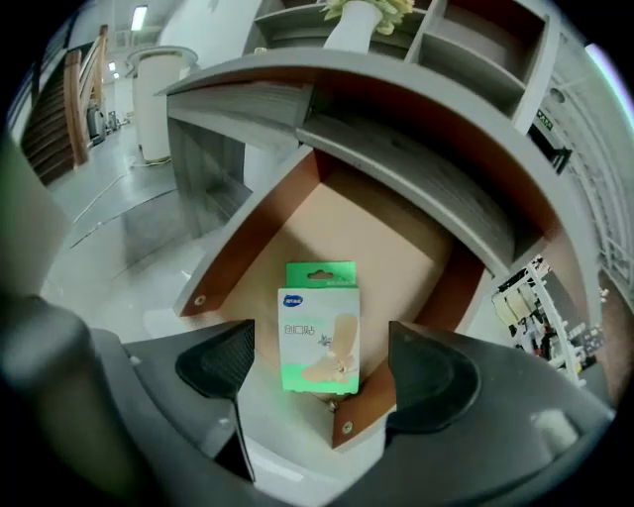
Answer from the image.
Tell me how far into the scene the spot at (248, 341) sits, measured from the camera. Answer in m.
0.069 metres.
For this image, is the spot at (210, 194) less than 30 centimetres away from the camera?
No.
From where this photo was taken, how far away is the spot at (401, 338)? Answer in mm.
64 millimetres.
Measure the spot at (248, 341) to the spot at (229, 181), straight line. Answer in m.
0.747 metres.
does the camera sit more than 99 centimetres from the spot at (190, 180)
No.
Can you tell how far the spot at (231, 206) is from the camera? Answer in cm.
56.0 centimetres.
